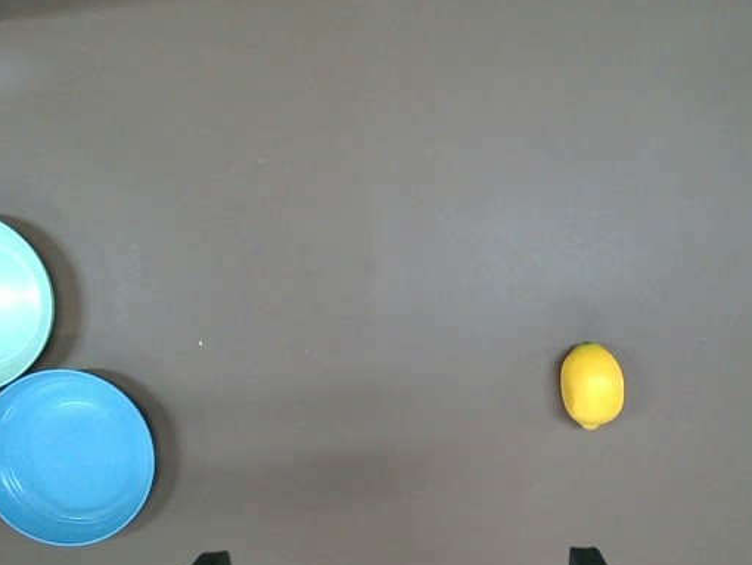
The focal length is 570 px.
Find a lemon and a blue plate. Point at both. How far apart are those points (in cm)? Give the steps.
Lemon: pixel (590, 375), depth ≈ 58.1 cm
Blue plate: pixel (62, 456), depth ≈ 63.4 cm
Gap in the image plane ≈ 58.3 cm
Depth gap = 63.4 − 58.1 = 5.3 cm
Total distance = √(gap in the image plane² + depth gap²) = √(58.3² + 5.3²) = 58.5 cm
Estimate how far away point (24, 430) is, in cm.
62.8
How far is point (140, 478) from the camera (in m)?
0.626
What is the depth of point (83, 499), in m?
0.637
